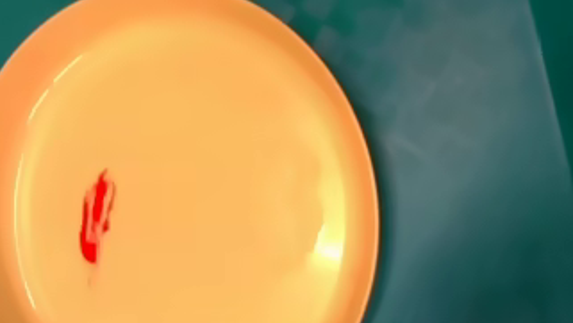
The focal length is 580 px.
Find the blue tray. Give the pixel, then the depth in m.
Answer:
(523, 240), 0.202 m

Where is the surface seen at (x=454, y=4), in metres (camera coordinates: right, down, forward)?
(0.061, -0.057, 0.213)

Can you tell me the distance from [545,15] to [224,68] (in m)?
0.121

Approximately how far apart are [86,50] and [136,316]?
0.118 metres

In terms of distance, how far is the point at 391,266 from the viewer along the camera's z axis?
8.52 inches

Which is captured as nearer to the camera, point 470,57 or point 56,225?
point 470,57

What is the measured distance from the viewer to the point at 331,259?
22.2cm

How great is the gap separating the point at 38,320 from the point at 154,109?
109 millimetres

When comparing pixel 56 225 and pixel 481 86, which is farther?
pixel 56 225

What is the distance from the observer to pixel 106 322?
0.827ft

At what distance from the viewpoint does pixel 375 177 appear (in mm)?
220

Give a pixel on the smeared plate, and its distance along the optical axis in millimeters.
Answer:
(168,204), 245 millimeters

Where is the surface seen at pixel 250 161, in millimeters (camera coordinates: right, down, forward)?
(-14, 0, 234)

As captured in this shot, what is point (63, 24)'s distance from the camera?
0.839 ft

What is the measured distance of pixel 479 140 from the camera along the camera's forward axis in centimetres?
20.9

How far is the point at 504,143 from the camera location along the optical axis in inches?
8.10

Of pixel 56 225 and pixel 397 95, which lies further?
pixel 56 225

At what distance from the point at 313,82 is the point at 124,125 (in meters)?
0.086

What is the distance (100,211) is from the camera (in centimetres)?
25.4
